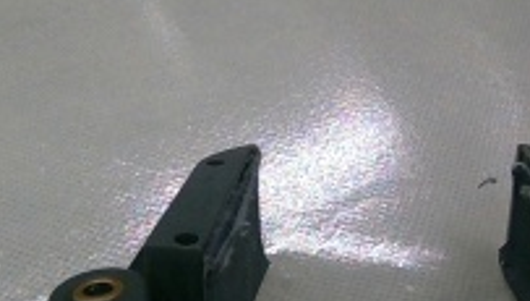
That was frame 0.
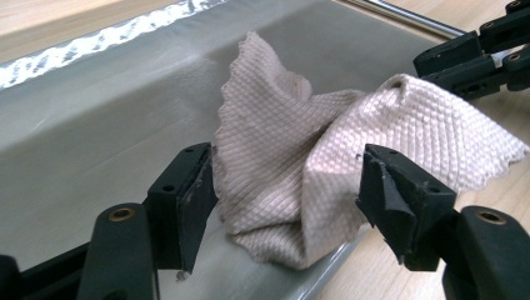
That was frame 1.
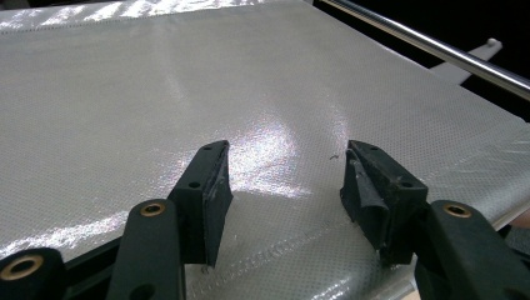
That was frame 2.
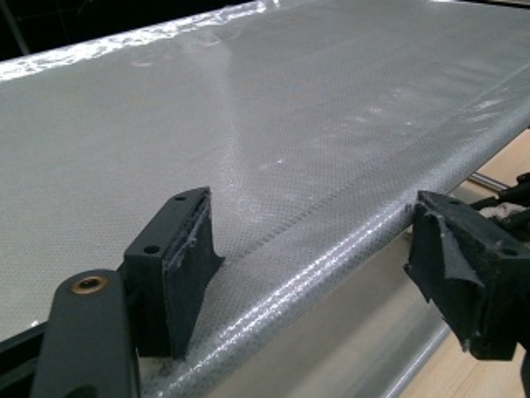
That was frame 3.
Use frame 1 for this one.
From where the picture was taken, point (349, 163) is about 121 millimeters away.
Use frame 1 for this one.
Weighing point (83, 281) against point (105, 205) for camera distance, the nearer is point (83, 281).
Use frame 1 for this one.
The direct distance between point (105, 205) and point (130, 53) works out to 133 millimeters.
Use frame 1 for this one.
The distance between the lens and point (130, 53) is 212 millimeters.
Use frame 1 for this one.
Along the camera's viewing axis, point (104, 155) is 151 millimeters out.
